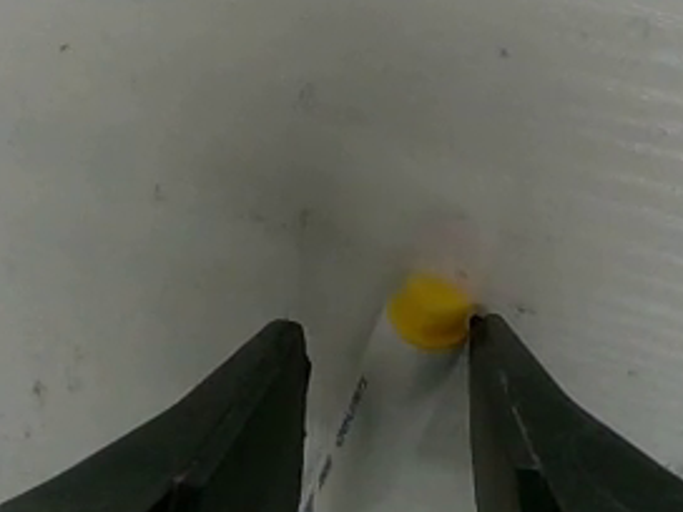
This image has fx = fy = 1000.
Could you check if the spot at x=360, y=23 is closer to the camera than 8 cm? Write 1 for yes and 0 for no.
0
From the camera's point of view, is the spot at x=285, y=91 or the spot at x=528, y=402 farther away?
the spot at x=285, y=91
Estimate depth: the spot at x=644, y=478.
about 8.5 cm
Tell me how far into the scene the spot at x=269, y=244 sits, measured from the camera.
about 15.2 cm
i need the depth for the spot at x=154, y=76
about 14.9 cm
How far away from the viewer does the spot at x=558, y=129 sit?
about 13.6 cm
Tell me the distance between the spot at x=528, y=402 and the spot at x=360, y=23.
about 6.1 cm
